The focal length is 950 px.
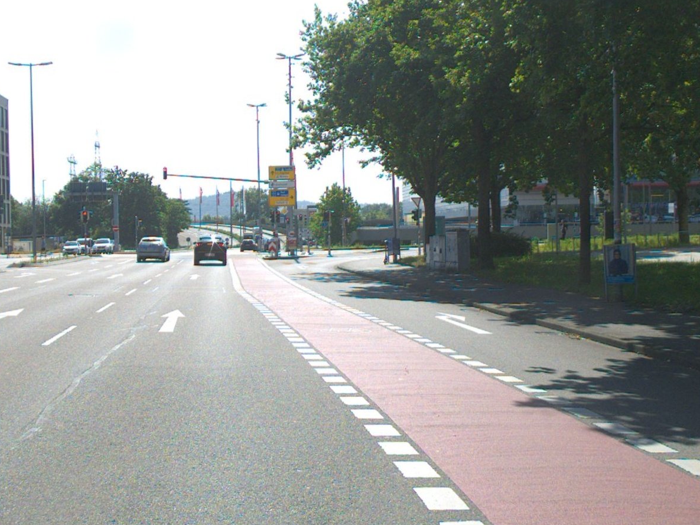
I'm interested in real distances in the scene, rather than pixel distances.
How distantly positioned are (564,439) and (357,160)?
41152 mm

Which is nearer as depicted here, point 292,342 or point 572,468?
point 572,468

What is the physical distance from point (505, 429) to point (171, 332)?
886cm

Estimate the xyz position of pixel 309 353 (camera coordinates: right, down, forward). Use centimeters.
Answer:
(-55, 117, 1291)

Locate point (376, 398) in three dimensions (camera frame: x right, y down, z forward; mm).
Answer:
(259, 1280, 9459)

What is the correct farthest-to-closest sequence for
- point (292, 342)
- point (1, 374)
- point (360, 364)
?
1. point (292, 342)
2. point (360, 364)
3. point (1, 374)

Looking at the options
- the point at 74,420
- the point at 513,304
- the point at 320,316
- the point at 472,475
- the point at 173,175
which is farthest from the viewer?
the point at 173,175

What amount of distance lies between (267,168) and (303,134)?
84.1 ft

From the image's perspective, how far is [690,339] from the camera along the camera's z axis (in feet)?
47.0

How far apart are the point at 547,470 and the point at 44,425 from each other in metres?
4.02

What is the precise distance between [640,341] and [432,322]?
4.77 meters

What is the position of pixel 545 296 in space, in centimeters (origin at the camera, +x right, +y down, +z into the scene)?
(488, 79, 2423)

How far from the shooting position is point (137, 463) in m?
6.54

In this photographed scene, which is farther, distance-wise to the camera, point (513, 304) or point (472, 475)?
point (513, 304)

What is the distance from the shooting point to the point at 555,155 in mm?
32814

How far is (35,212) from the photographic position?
49.6 m

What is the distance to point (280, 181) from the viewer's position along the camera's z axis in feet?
229

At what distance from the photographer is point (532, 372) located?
11397mm

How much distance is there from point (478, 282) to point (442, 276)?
13.7 feet

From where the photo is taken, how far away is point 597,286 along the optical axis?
2521cm

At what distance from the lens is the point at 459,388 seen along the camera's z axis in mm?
10040

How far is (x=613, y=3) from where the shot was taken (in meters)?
12.8

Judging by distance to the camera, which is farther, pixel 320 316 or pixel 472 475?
pixel 320 316
